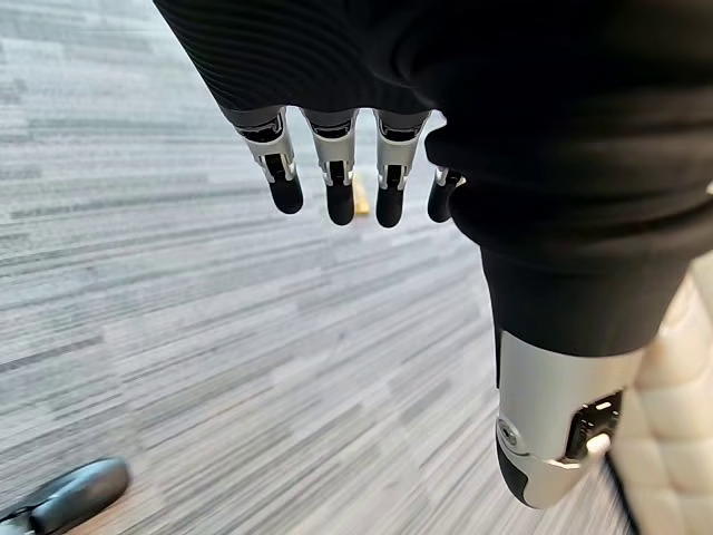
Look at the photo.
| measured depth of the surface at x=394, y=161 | 14.7 cm |
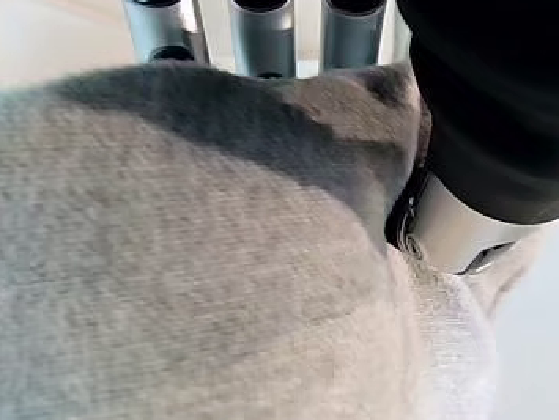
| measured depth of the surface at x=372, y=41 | 11.3 cm |
